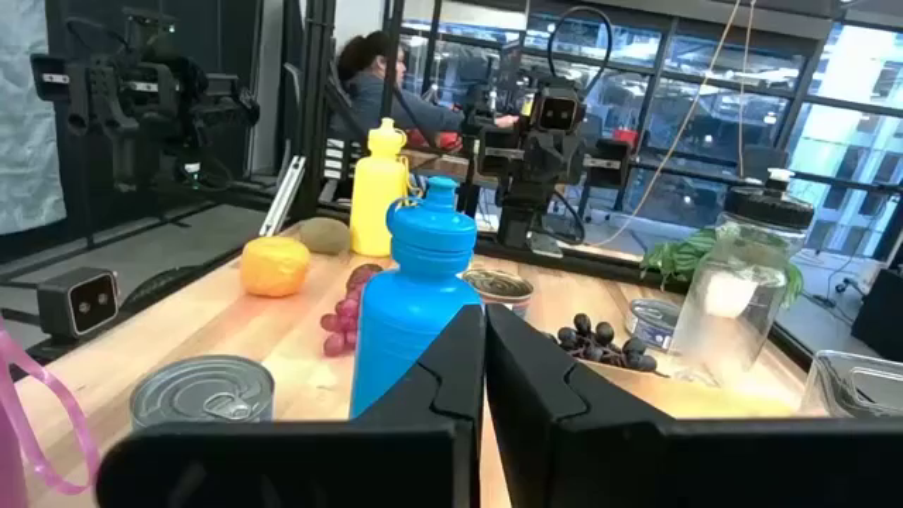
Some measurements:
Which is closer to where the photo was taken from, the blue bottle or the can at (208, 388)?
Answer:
blue bottle
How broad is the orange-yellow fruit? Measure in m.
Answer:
0.069
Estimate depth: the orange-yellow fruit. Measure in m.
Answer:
0.492
